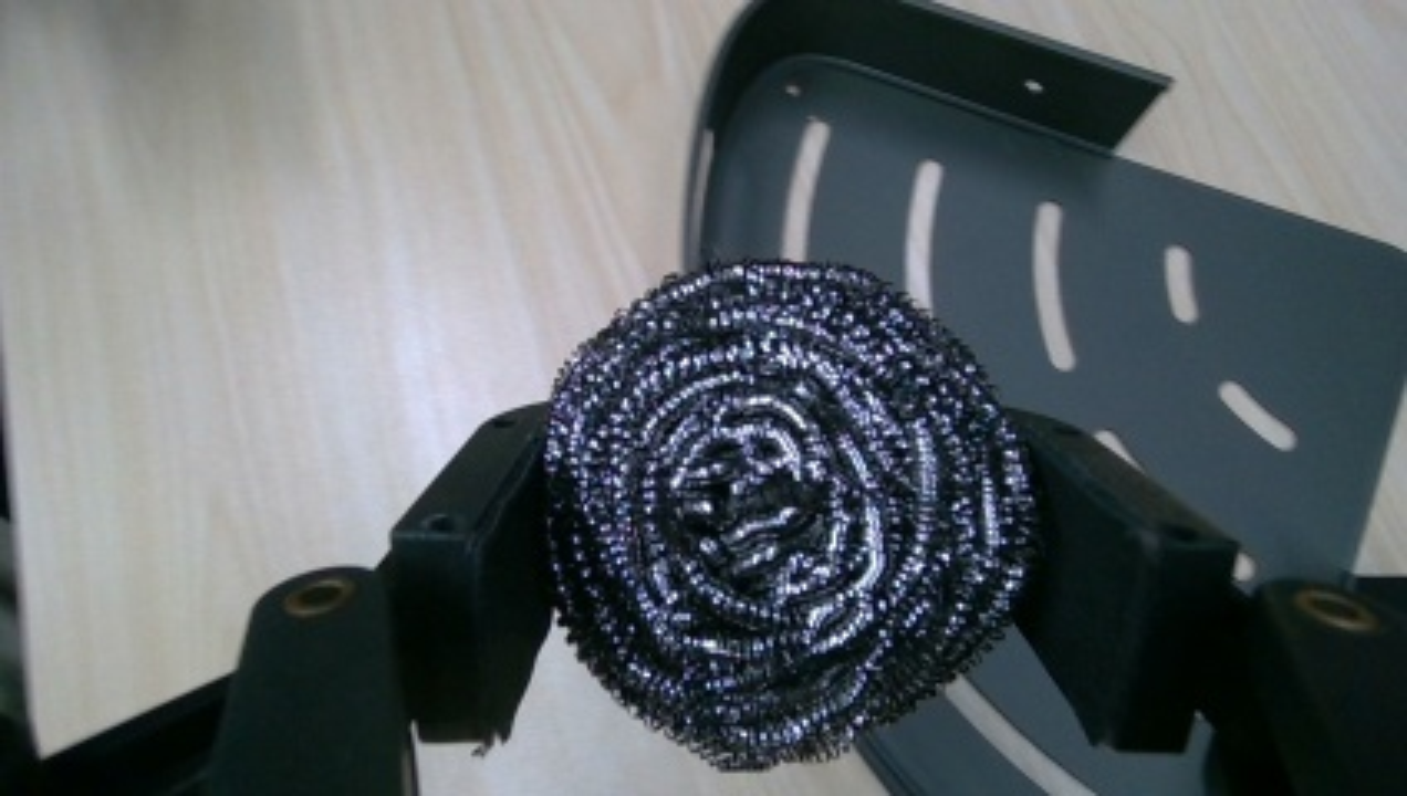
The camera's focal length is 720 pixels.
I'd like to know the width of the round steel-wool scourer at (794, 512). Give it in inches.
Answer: about 2.0 in
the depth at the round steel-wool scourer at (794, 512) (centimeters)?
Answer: about 6.9 cm
